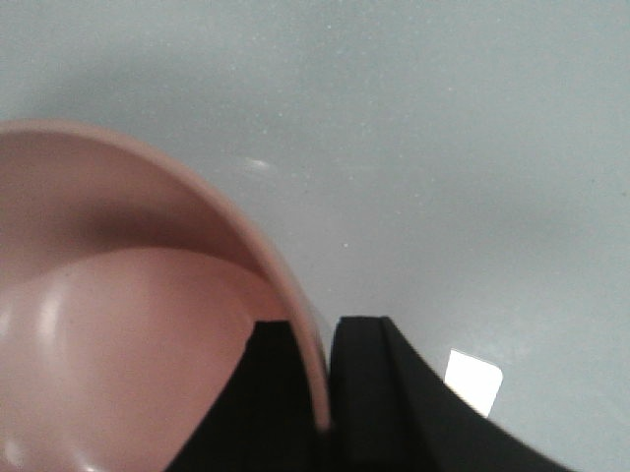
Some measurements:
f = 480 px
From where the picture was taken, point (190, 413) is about 15.1 cm away.
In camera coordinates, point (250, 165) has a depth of 16.4 cm.
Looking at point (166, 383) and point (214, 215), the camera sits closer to point (214, 215).
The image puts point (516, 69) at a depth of 15.4 cm.
